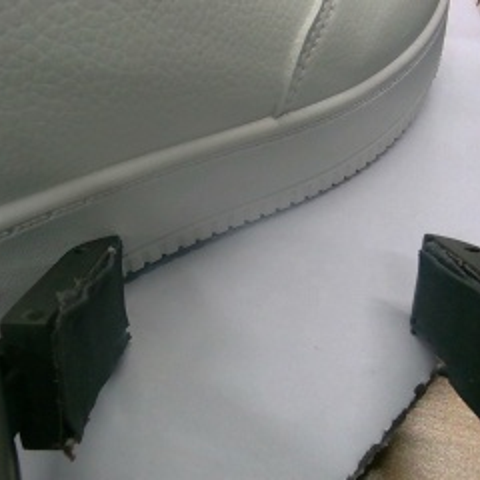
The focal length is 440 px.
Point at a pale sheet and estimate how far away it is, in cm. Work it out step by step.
Position in the image: (329, 301)
Endpoints: (238, 230), (398, 412)
Size in pixels = √((398 − 238)² + (412 − 230)²) = 242 px
Physical size ≈ 6.2 cm
Depth = focal length × physical size / size in pixels = 440 × 6.2 / 242 = 11.3 cm
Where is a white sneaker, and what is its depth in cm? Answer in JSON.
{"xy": [89, 111], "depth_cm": 8.0}
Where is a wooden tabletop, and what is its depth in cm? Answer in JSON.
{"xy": [451, 443], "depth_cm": 10.0}
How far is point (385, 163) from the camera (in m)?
0.15
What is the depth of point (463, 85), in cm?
17.9
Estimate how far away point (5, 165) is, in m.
0.08
